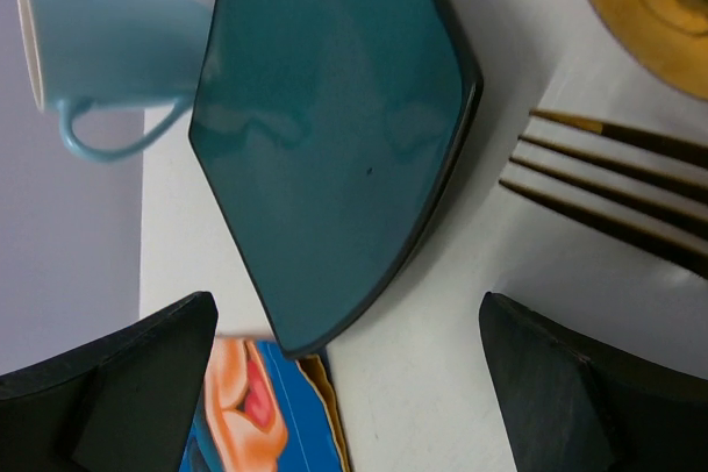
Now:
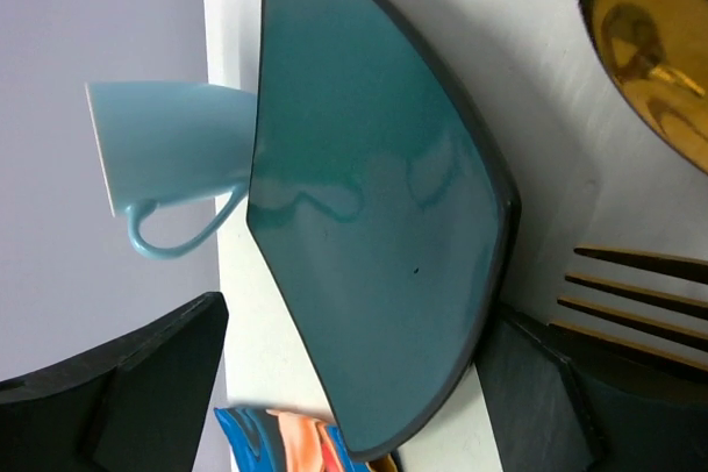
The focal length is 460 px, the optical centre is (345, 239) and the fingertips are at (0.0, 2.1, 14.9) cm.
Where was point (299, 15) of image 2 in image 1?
out of view
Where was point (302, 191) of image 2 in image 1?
[254, 116]
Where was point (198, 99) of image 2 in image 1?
out of view
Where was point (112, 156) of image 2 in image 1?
[45, 41]
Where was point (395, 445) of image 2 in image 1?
[327, 341]
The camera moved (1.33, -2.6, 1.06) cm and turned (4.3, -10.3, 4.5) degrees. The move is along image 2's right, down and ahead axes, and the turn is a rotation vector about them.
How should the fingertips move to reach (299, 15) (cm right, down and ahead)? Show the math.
In image 1: out of view, so can't triangulate
Depth by eye ≈ 19.5 cm
Right of the camera = (x − centre x) × depth / focal length = (299 − 345) × 19.5 / 460 = -1.9 cm
Down from the camera = (y − centre y) × depth / focal length = (15 − 239) × 19.5 / 460 = -9.5 cm
Offset = (right, down, depth) − fingertips = (-1.9, -9.5, 19.5) − (0.0, 2.1, 14.9) = (-1.9, -11.6, 4.6) cm
Would closing now pinch that exact spot? no
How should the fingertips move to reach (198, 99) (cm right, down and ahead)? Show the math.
In image 1: out of view, so can't triangulate
Depth by eye ≈ 28.4 cm
Right of the camera = (x − centre x) × depth / focal length = (198 − 345) × 28.4 / 460 = -9.1 cm
Down from the camera = (y − centre y) × depth / focal length = (99 − 239) × 28.4 / 460 = -8.6 cm
Offset = (right, down, depth) − fingertips = (-9.1, -8.6, 28.4) − (0.0, 2.1, 14.9) = (-9.1, -10.7, 13.5) cm
Would closing now pinch that exact spot? no
